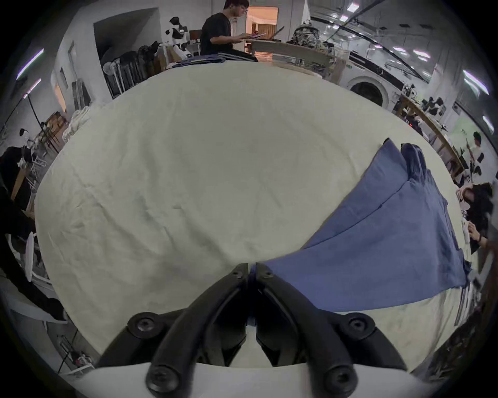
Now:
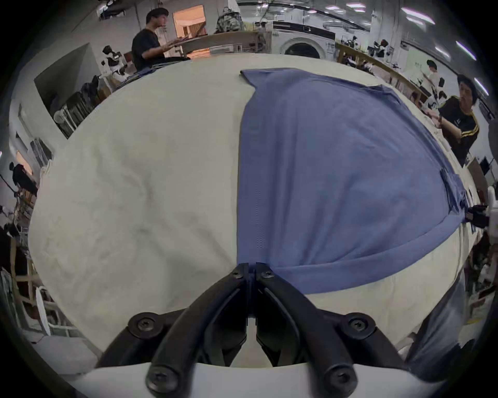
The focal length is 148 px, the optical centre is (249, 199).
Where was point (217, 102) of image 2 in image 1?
[315, 162]
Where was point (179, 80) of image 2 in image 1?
[260, 92]
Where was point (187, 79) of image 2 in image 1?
[270, 96]
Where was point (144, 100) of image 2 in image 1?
[216, 101]
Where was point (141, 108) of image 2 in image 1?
[214, 114]
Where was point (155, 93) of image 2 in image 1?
[231, 98]
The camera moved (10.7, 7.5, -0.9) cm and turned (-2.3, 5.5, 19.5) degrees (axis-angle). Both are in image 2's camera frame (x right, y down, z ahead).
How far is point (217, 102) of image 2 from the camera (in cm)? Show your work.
In image 1: (315, 162)
Lens distortion: too large to triangulate
Depth ≈ 21.2 cm
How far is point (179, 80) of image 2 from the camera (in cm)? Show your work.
In image 1: (260, 92)
Lens distortion: too large to triangulate
Depth ≈ 30.5 cm
